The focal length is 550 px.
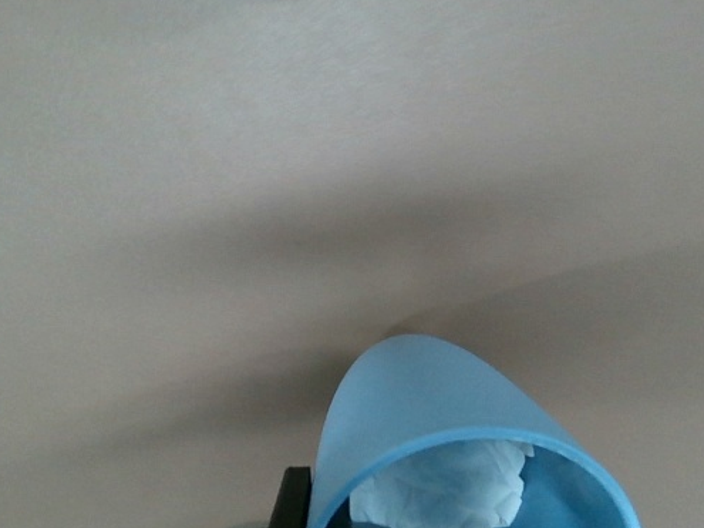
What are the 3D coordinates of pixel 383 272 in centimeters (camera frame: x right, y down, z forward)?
(1.4, 0.4, 24.1)

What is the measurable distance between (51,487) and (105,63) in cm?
20.0

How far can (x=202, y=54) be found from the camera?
0.221 meters

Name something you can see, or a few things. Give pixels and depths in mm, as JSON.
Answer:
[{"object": "cup", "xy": [424, 400], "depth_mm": 137}]

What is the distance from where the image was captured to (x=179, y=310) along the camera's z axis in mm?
244

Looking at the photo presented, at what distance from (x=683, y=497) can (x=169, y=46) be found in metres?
0.316

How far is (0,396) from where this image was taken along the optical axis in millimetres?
252

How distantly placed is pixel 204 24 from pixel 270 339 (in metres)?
0.132

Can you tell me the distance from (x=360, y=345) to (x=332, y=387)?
0.025 m

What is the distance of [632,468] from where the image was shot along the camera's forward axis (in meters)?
0.265

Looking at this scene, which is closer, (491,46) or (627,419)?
(491,46)

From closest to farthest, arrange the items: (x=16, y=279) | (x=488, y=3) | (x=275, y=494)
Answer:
(x=488, y=3) < (x=16, y=279) < (x=275, y=494)

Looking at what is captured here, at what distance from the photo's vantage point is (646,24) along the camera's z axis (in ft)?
0.721

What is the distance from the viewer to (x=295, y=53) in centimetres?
22.1

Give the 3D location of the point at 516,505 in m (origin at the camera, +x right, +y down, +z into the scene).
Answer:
(0.054, 0.080, 0.177)

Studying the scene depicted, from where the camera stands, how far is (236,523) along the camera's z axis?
0.269 m

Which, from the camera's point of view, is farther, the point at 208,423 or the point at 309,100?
the point at 208,423

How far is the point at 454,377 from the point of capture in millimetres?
166
